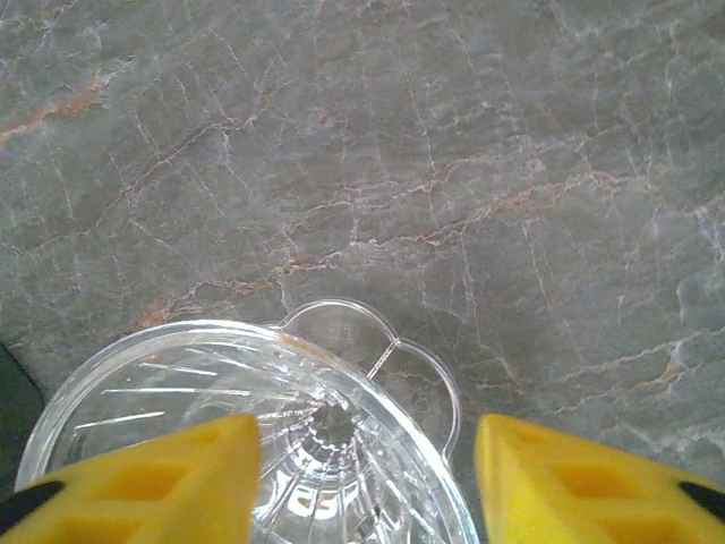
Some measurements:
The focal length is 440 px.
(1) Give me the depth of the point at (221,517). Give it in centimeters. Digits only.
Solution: 7.0
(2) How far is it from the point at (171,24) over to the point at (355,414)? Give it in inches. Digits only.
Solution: 6.6
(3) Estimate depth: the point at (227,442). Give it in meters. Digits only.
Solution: 0.076
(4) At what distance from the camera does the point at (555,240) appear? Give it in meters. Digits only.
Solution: 0.150
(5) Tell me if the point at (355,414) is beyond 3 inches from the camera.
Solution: Yes
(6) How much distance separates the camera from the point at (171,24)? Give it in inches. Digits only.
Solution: 6.9
